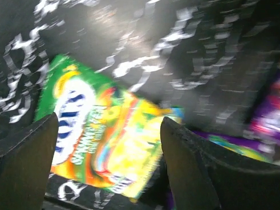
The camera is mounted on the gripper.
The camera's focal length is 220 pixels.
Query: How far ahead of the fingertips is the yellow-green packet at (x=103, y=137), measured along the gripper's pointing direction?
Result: Roughly 35 mm.
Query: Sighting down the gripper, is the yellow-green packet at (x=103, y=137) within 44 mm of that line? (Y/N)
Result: N
